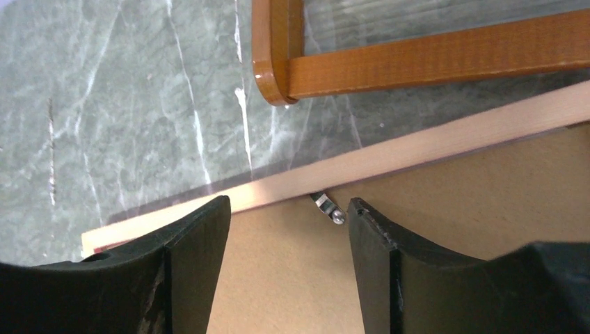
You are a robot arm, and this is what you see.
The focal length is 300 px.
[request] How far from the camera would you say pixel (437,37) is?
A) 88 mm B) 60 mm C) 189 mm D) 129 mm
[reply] D
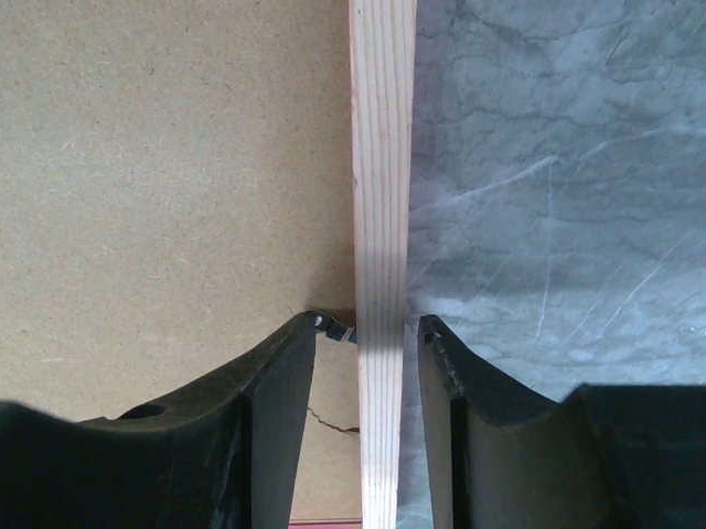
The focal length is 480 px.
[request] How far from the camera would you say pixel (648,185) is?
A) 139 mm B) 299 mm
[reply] A
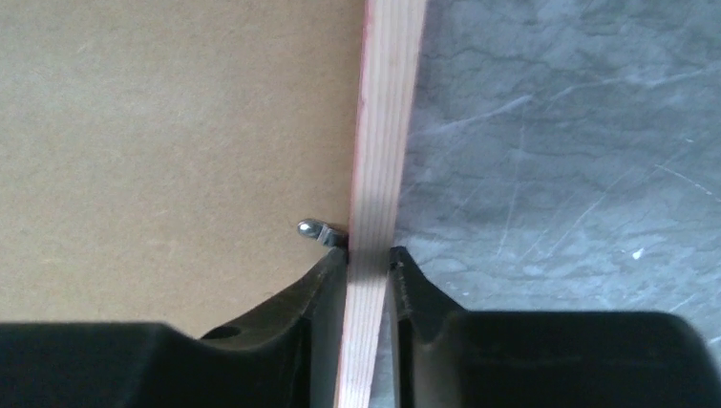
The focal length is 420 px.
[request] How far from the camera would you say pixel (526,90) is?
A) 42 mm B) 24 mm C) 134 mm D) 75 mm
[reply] C
